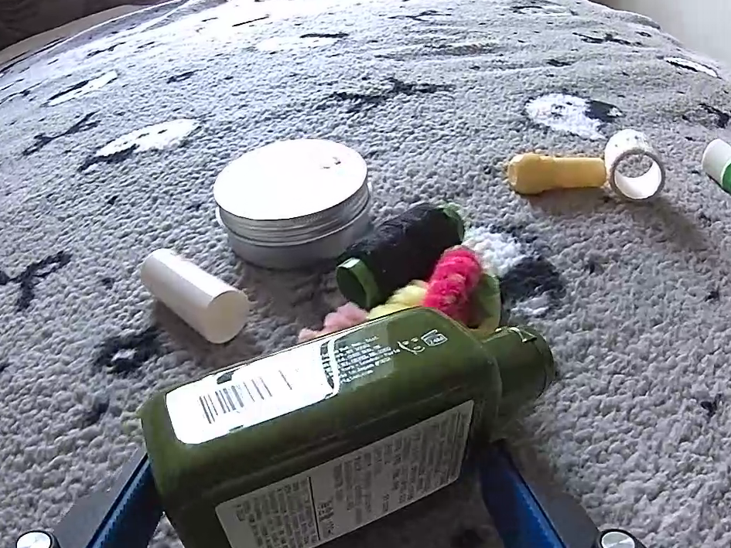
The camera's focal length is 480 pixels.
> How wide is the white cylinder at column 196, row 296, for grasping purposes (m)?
0.019 metres
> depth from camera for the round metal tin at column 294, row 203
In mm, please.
186 millimetres
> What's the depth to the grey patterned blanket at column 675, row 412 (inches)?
5.1 inches
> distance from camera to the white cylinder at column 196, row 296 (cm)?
16.2 centimetres
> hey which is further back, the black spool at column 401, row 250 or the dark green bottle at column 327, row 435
The black spool
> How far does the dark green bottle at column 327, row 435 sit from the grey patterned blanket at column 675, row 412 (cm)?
12.5 centimetres
